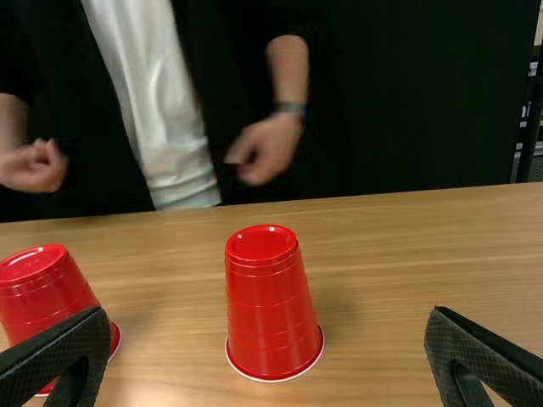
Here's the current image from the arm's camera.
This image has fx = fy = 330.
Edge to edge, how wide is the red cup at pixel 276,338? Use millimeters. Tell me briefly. The real width of the red cup at pixel 276,338 is roughly 74 mm.
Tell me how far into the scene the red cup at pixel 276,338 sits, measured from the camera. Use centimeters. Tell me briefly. Along the camera's viewing axis, the red cup at pixel 276,338 is 27.3 cm out.
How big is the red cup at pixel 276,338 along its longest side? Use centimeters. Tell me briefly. The estimated length of the red cup at pixel 276,338 is 13.5 cm.
